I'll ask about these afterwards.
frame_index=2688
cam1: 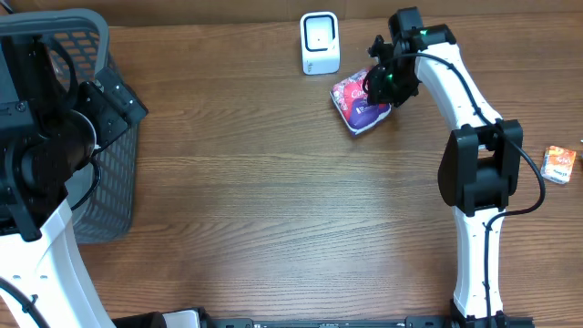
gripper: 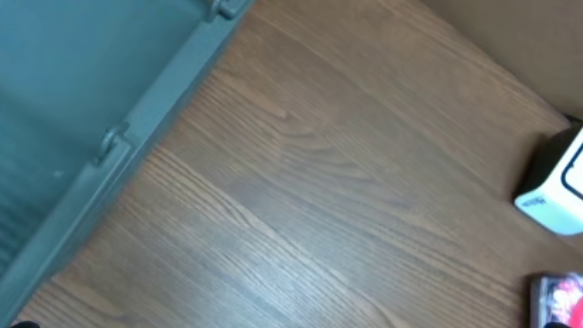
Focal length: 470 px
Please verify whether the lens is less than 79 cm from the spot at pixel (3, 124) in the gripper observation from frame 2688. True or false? true
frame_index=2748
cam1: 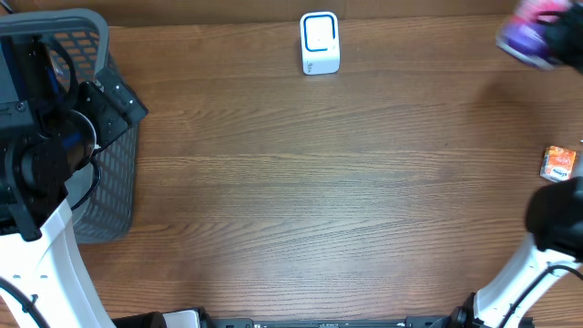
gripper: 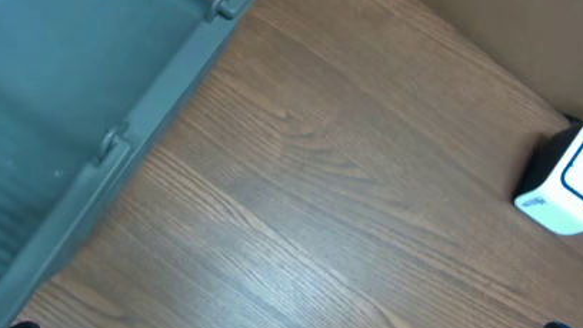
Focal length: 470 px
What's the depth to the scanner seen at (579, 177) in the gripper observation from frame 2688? 55.9 cm
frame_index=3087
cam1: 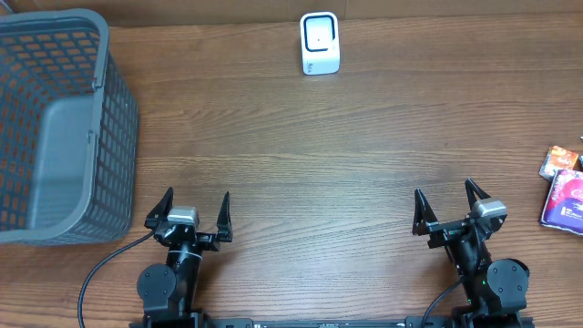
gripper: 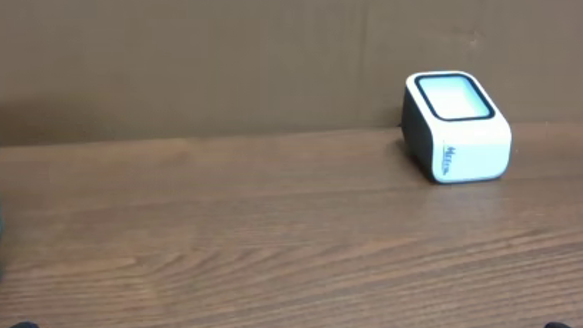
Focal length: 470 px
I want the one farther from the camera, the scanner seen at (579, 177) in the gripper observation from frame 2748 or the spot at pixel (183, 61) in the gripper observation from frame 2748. the scanner seen at (579, 177) in the gripper observation from frame 2748
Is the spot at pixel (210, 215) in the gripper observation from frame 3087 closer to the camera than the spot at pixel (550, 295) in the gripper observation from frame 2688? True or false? true
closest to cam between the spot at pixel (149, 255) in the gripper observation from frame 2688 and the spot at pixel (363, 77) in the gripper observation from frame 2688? the spot at pixel (149, 255) in the gripper observation from frame 2688
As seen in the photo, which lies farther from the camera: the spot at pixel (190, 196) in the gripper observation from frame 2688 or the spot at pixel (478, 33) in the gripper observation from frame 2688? the spot at pixel (478, 33) in the gripper observation from frame 2688
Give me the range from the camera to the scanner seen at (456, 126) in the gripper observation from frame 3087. 49.6 cm
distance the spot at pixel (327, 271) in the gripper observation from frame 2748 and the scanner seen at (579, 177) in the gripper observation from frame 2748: 32.4 cm
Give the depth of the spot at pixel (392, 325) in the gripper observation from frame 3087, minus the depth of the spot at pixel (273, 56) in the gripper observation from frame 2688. -24.6 cm
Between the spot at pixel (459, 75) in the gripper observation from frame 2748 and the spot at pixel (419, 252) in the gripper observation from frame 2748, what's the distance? 25.2 cm
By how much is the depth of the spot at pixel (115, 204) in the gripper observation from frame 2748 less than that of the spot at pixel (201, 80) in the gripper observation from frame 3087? 12.4 cm
